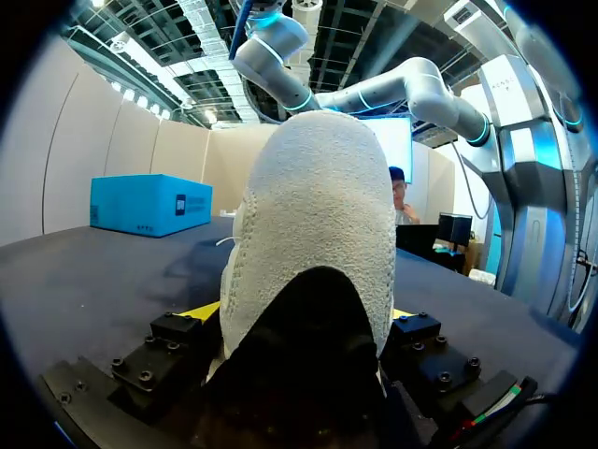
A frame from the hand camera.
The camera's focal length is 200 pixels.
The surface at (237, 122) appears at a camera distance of 18 feet.
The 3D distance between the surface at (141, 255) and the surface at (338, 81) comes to 19 feet.
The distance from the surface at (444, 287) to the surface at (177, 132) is 10 feet.
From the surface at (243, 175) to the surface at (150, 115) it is 5 feet.
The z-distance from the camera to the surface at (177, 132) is 7 feet.
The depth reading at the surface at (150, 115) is 5 feet.
